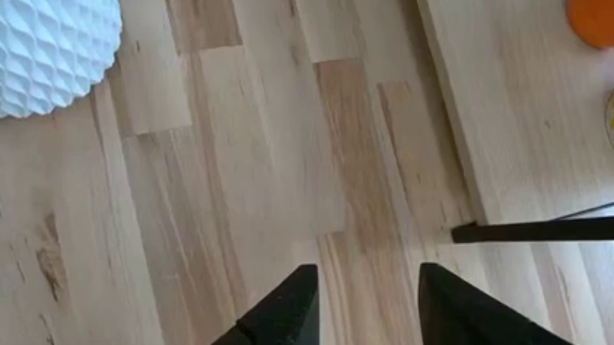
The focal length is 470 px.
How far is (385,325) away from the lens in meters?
0.311

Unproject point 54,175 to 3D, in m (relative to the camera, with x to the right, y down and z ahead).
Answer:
(-0.149, 0.002, 0.286)

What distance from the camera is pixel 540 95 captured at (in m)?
0.322

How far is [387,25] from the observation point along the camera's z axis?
0.358 meters

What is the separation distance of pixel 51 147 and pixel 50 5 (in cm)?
10.7

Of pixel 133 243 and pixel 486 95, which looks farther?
pixel 486 95

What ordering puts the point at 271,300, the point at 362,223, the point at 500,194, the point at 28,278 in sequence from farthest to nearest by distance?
the point at 362,223 > the point at 500,194 > the point at 28,278 > the point at 271,300

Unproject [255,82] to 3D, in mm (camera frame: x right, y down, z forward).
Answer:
(-34, -61, 326)

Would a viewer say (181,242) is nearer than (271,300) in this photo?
No

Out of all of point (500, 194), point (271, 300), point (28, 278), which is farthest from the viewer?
point (500, 194)

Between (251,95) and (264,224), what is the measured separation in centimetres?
8.8

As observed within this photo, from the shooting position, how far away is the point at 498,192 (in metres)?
0.299

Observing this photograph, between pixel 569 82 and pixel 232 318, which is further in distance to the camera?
pixel 569 82

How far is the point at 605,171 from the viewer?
0.322m

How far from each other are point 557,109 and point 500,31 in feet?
0.222

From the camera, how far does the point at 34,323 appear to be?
26.7 centimetres

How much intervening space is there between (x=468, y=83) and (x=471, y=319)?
0.866 feet

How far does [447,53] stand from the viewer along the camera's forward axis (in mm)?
312

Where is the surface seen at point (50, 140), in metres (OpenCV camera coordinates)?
(-0.153, -0.019, 0.290)

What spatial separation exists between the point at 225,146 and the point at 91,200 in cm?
8.7

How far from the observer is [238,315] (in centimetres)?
29.2

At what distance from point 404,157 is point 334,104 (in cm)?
6.3

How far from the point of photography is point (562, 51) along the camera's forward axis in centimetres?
33.3
